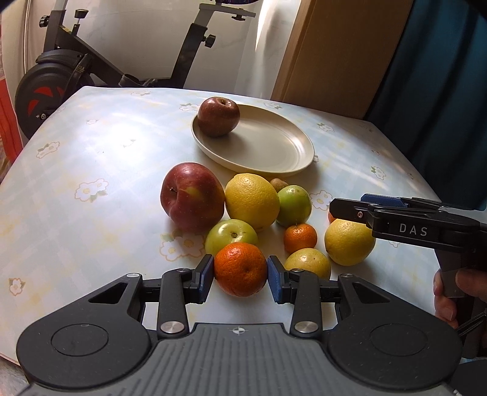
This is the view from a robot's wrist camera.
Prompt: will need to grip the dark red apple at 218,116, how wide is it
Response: Edge to edge, the dark red apple at 218,116 spans 63 mm.

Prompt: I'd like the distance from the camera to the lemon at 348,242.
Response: The camera sees the lemon at 348,242 at a depth of 210 mm.

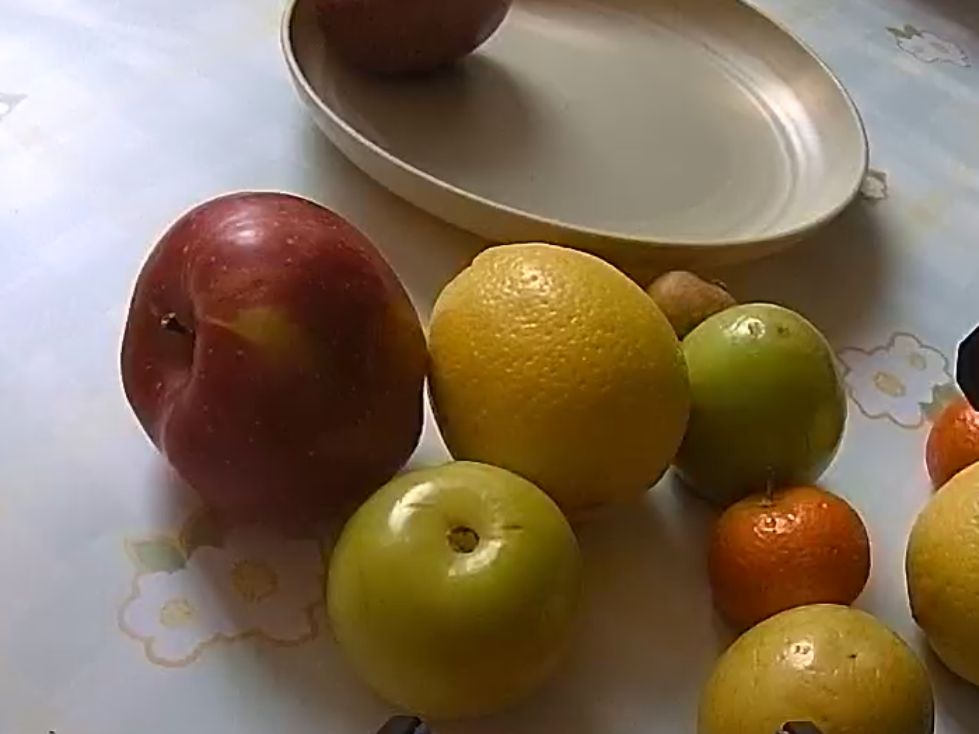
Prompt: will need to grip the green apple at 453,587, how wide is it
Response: Edge to edge, the green apple at 453,587 spans 47 mm.

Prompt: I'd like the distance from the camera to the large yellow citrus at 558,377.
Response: The camera sees the large yellow citrus at 558,377 at a depth of 202 mm.

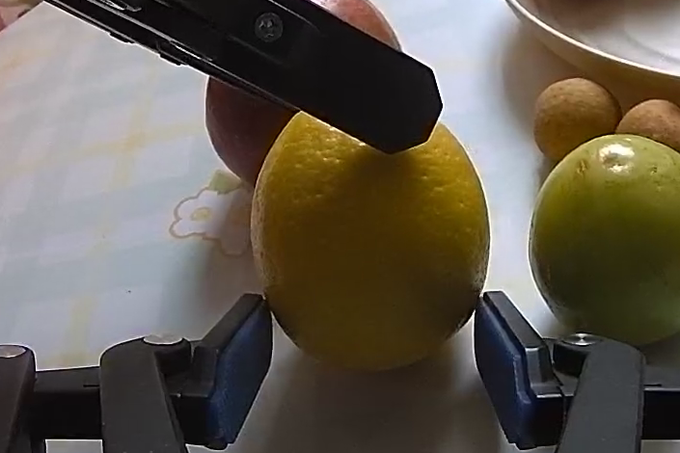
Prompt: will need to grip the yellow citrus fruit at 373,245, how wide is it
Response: Edge to edge, the yellow citrus fruit at 373,245 spans 46 mm.

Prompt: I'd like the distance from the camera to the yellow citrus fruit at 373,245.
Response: The camera sees the yellow citrus fruit at 373,245 at a depth of 125 mm.

